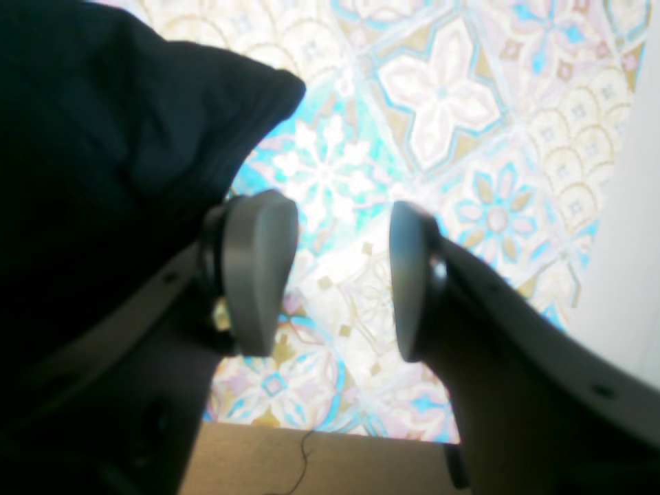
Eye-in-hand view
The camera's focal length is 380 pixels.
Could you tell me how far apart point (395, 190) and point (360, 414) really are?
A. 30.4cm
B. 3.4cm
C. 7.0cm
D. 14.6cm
D

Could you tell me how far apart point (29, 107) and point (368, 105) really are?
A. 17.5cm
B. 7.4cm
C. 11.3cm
A

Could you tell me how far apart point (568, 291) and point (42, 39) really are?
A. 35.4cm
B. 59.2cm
A

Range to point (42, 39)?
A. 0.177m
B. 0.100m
A

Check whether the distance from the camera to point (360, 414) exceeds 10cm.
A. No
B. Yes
B

